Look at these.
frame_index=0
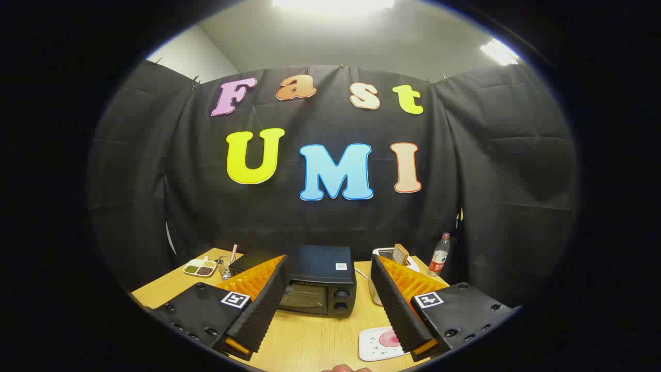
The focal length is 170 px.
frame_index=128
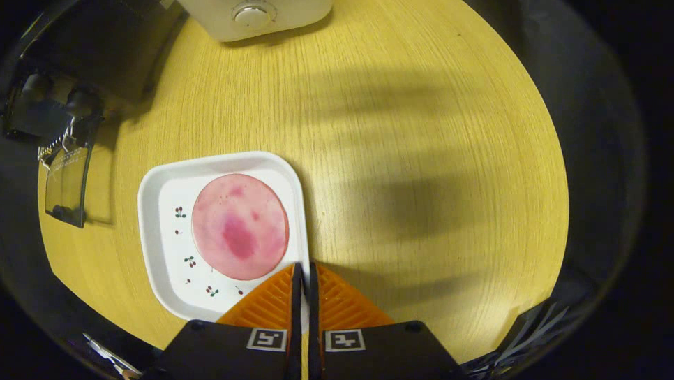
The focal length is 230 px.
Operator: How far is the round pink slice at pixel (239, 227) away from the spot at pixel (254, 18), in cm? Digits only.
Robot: 19.3
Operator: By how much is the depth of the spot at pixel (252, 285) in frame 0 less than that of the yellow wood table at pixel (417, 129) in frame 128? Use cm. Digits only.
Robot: 6.1
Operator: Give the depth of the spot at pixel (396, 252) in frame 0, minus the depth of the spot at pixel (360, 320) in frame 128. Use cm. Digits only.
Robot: 40.8
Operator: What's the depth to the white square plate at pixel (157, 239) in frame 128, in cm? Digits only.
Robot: 14.6
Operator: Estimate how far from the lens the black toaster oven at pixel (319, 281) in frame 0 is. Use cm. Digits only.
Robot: 31.9
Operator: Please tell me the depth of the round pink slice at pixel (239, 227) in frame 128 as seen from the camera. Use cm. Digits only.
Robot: 14.2
